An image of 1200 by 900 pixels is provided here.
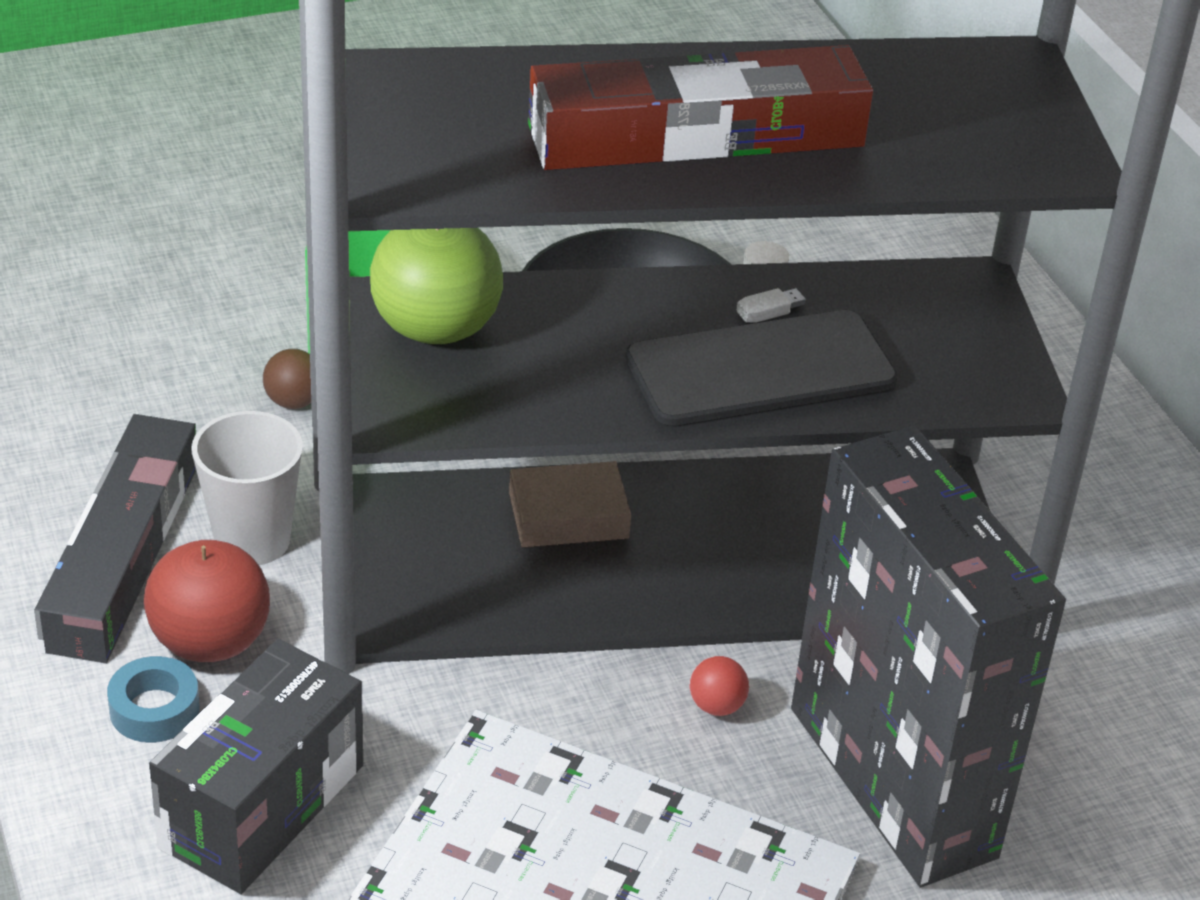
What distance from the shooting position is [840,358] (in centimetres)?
145.6

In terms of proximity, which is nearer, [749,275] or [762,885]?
[762,885]

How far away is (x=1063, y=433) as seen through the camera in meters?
1.434

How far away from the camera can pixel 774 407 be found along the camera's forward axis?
56.12 inches

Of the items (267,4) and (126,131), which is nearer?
(126,131)

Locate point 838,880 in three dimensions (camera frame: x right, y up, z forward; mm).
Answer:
(137, -247, 1369)

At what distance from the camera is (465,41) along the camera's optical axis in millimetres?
2052

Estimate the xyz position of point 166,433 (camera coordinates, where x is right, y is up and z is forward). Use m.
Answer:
(-0.289, 0.011, 1.587)

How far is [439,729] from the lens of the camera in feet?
4.773

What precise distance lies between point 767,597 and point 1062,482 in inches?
8.27

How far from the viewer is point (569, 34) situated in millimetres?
2071

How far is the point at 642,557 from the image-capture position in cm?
156.7

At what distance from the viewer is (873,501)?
1.313 m

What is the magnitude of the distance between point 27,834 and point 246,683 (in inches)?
6.07

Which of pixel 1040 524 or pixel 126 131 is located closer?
pixel 1040 524

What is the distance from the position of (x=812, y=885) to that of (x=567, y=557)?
303 mm

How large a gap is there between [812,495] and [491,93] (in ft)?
1.326
